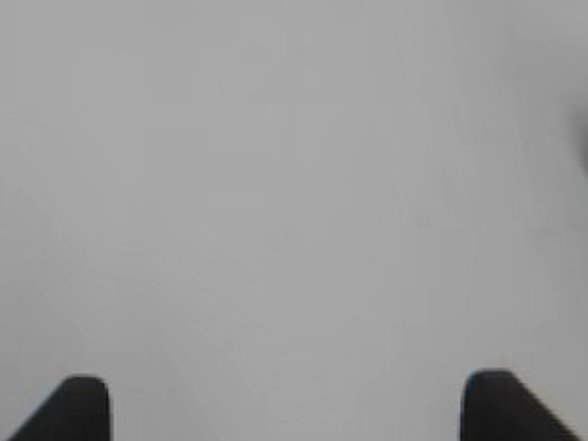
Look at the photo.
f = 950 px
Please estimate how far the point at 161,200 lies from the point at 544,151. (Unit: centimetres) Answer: My estimate is 20.0 centimetres.
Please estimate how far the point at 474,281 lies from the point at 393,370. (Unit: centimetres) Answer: My estimate is 6.4 centimetres.
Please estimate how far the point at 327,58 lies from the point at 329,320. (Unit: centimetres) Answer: My estimate is 18.6 centimetres.
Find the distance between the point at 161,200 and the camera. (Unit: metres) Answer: Estimated at 0.466 metres.
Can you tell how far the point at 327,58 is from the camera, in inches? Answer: It's about 21.5 inches away.
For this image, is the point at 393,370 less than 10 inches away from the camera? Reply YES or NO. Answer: NO
